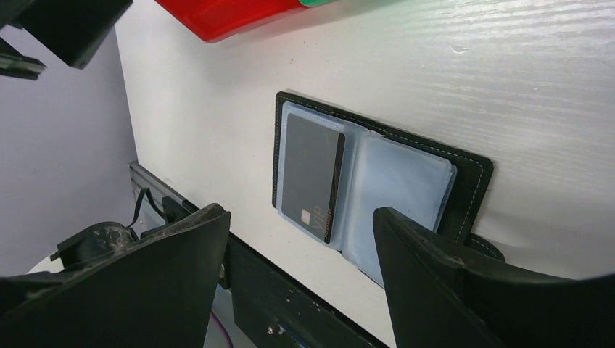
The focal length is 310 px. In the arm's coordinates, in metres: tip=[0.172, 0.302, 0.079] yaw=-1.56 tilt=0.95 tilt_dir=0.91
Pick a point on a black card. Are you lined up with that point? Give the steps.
Black card: pixel (315, 143)
Going straight down, the gripper lands at: (375, 180)
Gap right in the picture ≈ -0.048 m
Gap up in the picture ≈ 0.015 m
Picture right, in the arm's axes = (cos(yaw), sin(yaw)) = (cos(-1.56), sin(-1.56)) = (0.011, -1.000)
Picture up, in the arm's axes = (-sin(yaw), cos(yaw)) = (1.000, 0.011)
Move = gap right × picture right + gap up × picture up = -0.048 × (0.011, -1.000) + 0.015 × (1.000, 0.011) = (0.014, 0.048) m
New position = tip + move = (0.172, 0.302) + (0.014, 0.048) = (0.186, 0.350) m
Length of the move = √(0.014² + 0.048²) = 0.050 m
Lined up (within 0.02 m)? 0.050 ≥ 0.02, so no
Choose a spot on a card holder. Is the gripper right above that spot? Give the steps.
Card holder: pixel (355, 166)
Going straight down, the gripper lands at: (375, 180)
Gap right in the picture ≈ -0.016 m
Gap up in the picture ≈ 0.005 m
Picture right, in the arm's axes = (cos(yaw), sin(yaw)) = (cos(-1.56), sin(-1.56)) = (0.011, -1.000)
Picture up, in the arm's axes = (-sin(yaw), cos(yaw)) = (1.000, 0.011)
Move = gap right × picture right + gap up × picture up = -0.016 × (0.011, -1.000) + 0.005 × (1.000, 0.011) = (0.005, 0.016) m
New position = tip + move = (0.172, 0.302) + (0.005, 0.016) = (0.177, 0.318) m
Length of the move = √(0.005² + 0.016²) = 0.017 m
Lined up (within 0.02 m)? 0.017 < 0.02, so yes
